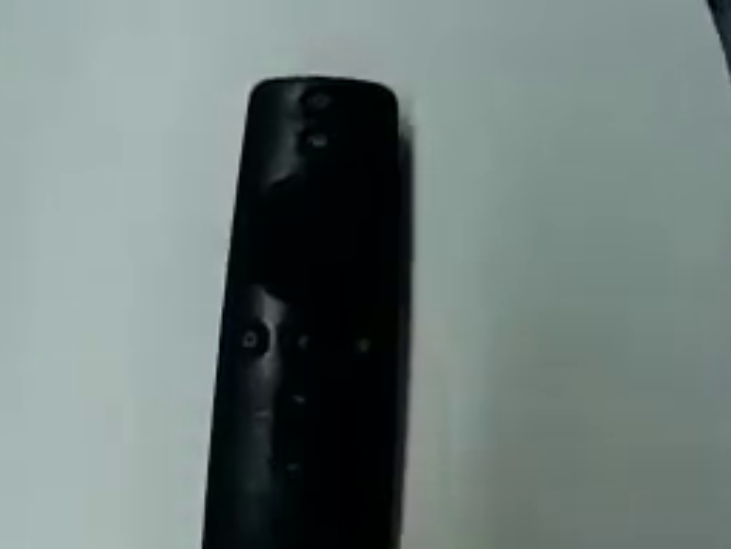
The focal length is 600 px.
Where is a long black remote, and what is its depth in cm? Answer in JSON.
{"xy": [305, 453], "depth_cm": 11.2}
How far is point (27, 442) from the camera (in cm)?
13.4
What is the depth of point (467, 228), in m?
0.14
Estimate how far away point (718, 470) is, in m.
0.12
